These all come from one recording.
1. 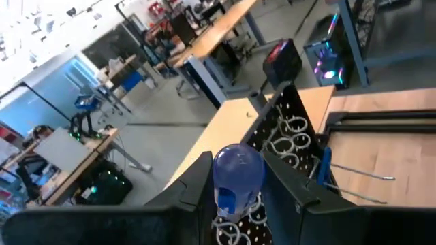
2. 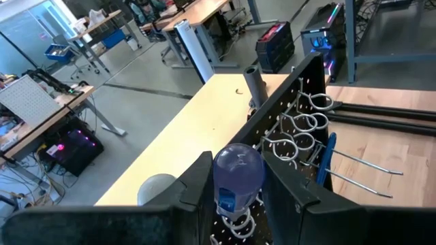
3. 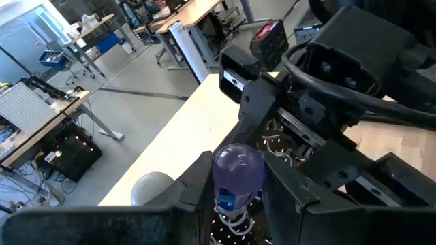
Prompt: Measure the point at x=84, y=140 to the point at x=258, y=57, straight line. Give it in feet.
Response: 7.9 ft.

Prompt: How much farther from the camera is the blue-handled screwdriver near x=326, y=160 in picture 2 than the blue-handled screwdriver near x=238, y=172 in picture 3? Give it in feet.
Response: 0.9 ft.

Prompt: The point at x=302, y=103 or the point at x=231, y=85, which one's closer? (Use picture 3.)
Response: The point at x=302, y=103.

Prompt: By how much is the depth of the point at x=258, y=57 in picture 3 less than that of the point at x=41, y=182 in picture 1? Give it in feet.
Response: 1.8 ft.

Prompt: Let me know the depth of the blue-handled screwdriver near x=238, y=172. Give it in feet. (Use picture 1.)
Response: 0.3 ft.

